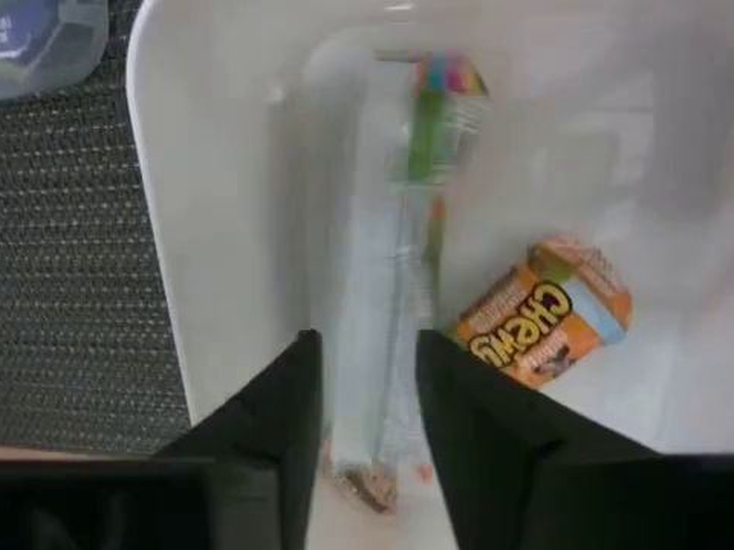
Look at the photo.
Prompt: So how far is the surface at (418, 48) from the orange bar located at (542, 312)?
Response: Close to 8.5 centimeters.

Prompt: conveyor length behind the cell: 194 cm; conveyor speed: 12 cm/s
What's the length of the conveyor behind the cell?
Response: 194 cm

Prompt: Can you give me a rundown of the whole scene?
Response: A white plastic bin holds a small orange wrapper labelled "Chewy" and a long, mostly clear or whitish wrapper with colourful ends. Dark gripper fingers reach in from the bottom of the view. To the left of the bin is a dark woven surface, with part of a clear container in the top corner.

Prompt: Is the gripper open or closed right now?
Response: Open

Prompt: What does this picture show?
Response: A dark two-fingered gripper over a white bin with a couple of snack-type wrappers in it.

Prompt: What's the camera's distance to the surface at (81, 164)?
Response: The surface at (81, 164) sits about 18.0 centimeters away.

